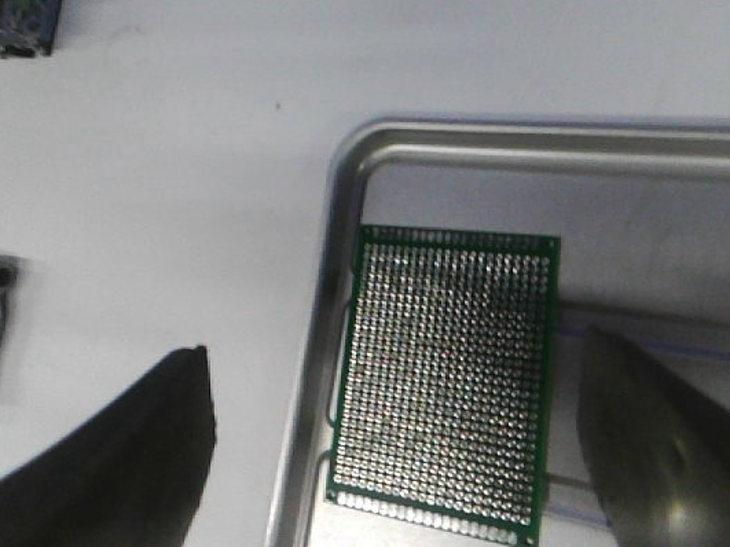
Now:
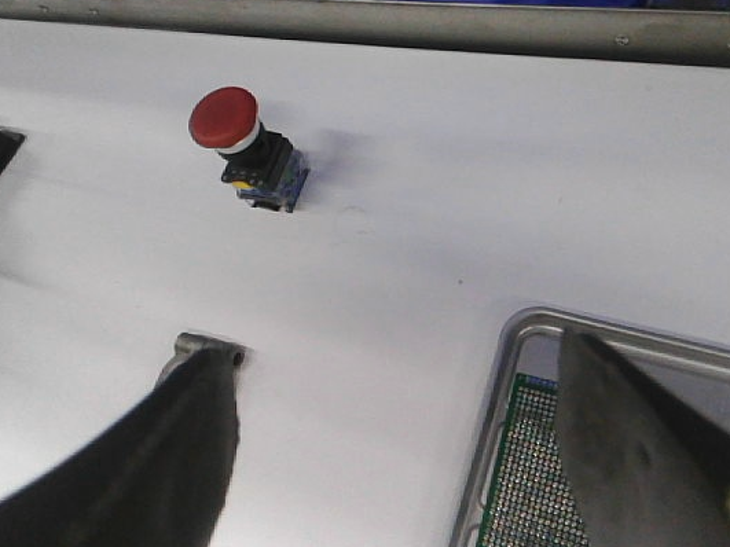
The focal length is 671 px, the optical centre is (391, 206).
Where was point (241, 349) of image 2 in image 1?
[12, 262]
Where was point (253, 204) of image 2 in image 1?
[0, 54]
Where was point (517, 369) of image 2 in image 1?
[362, 220]
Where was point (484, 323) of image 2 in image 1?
[315, 160]
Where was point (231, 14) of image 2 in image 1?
out of view
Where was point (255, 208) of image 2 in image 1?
[5, 59]
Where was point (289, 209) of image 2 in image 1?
[46, 51]
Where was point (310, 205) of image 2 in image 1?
[72, 39]
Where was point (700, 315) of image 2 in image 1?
[622, 79]
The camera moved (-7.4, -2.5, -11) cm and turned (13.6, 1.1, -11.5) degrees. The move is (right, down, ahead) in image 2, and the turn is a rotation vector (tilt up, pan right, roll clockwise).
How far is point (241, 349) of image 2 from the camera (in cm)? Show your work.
Same point in image 1: (12, 262)
Lens distortion: small
Corrected for the turn = (12, 262) rotated by (-13.6, -1.1, 11.5) degrees = (-39, 345)
Shift in x = -39 - 241 = -280 px
Pixels from centre = -39 - 391 = -430 px
Depth = (focal length * move right - pixels from centre * move ahead) / shift = (671 * (-7.4) - (-430) * (-11)) / (-280) = (-4965.4 - 4730) / (-280) = -9695.4 / (-280) = 34.6 cm
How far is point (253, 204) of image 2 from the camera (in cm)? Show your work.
Same point in image 1: (0, 54)
Lens distortion: small
Corrected for the turn = (0, 54) rotated by (-13.6, -1.1, 11.5) degrees = (19, 140)
Shift in x = 19 - 253 = -234 px
Pixels from centre = 19 - 391 = -372 px
Depth = (focal length * move right - pixels from centre * move ahead) / shift = (671 * (-7.4) - (-372) * (-11)) / (-234) = (-4965.4 - 4092) / (-234) = -9057.4 / (-234) = 38.7 cm
